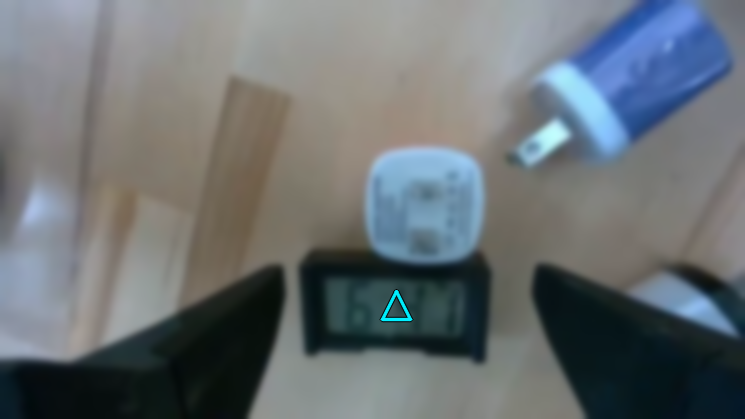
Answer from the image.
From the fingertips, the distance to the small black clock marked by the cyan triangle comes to 0.02 m.
